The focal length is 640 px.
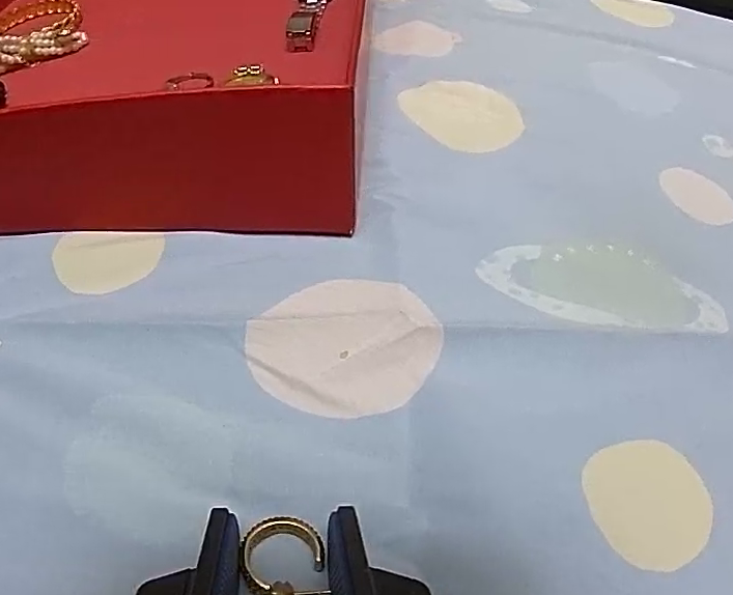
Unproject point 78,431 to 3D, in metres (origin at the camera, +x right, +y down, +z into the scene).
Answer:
(-0.070, 0.032, 0.142)

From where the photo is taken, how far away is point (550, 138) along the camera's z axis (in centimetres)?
22.0

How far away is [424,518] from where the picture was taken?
129mm

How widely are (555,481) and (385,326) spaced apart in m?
0.058

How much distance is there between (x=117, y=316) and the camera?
0.165 metres

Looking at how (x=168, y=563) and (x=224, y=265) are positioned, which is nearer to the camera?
(x=168, y=563)

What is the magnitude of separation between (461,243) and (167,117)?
89 millimetres

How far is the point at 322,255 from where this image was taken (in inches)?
7.08

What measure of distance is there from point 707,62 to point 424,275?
0.718 feet

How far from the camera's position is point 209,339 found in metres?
0.160

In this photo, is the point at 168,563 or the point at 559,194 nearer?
the point at 168,563

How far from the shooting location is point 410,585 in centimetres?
9.0

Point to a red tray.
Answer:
[74,175]

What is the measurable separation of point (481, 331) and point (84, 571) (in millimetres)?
111

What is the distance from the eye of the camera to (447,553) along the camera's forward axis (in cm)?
12.4

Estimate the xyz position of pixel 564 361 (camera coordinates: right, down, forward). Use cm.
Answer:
(5.0, 1.5, 15.6)

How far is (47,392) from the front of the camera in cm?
14.9

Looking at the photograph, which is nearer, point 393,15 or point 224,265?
point 224,265
